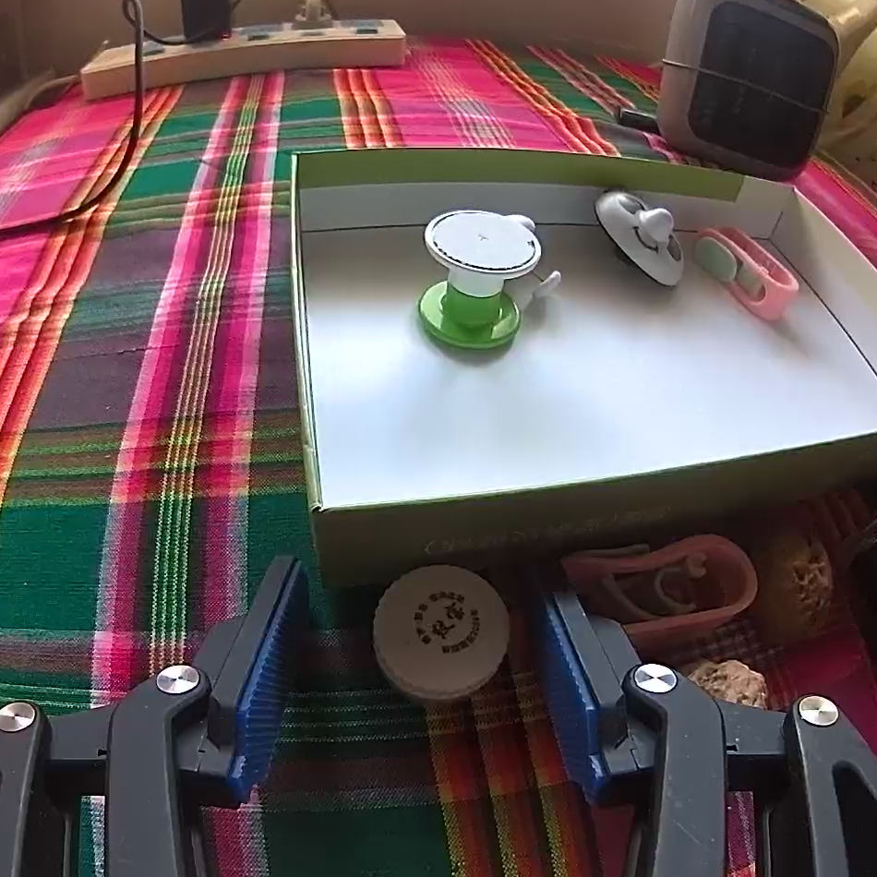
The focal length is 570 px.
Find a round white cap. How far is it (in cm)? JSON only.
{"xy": [441, 628], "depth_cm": 10.4}
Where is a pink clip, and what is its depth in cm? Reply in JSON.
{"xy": [728, 253], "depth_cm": 20.4}
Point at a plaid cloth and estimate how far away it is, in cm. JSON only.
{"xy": [36, 474], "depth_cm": 13.7}
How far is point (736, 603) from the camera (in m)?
0.111
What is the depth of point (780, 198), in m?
0.225
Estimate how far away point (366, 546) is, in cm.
10.8
